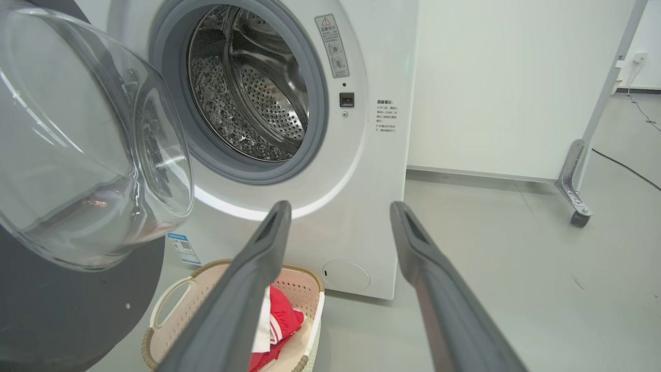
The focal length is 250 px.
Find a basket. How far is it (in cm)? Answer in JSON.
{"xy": [297, 282], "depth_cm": 51.0}
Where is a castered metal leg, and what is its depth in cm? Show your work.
Pixel: (581, 216)
Edges: (569, 150), (577, 226)
Span in pixels = √((577 - 569)² + (226 - 150)²) = 76 px
Physical span ≈ 24.5 cm
Depth = focal length · physical span / span in pixels = 250 · 24.5 / 76 = 80.6 cm
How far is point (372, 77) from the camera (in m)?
0.32
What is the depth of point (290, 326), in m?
0.46
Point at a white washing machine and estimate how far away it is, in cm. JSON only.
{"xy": [287, 71], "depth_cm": 70.7}
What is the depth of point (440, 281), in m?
0.07
